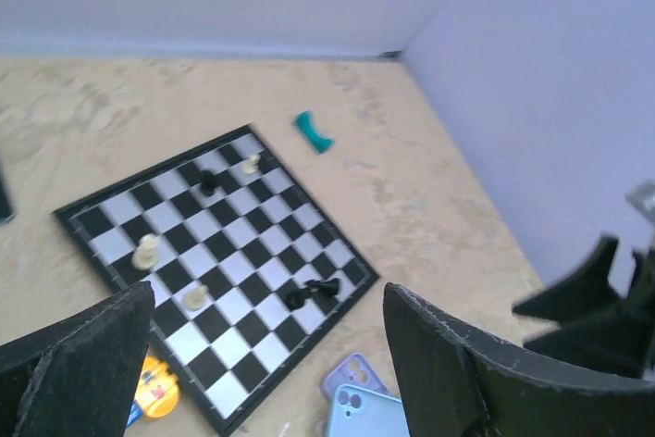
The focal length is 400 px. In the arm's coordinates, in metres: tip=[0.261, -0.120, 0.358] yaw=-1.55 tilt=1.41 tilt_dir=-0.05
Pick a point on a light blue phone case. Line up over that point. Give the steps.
Light blue phone case: at (366, 418)
Going straight down, the gripper lands at: (157, 403)
Error right in the picture ≈ 0.254 m
Error up in the picture ≈ -0.002 m
Picture right, in the arm's axes = (cos(yaw), sin(yaw)) = (cos(-1.55), sin(-1.55)) = (0.021, -1.000)
Picture up, in the arm's axes = (-sin(yaw), cos(yaw)) = (1.000, 0.021)
Move = error right * picture right + error up * picture up = 0.254 * (0.021, -1.000) + (-0.002) * (1.000, 0.021) = (0.003, -0.254) m
Target = tip + move = (0.261, -0.120) + (0.003, -0.254) = (0.264, -0.374) m
Distance to move = sqrt(0.003^2 + (-0.254)^2) = 0.254 m
Lined up already (within 0.02 m)? 0.254 >= 0.02, so no
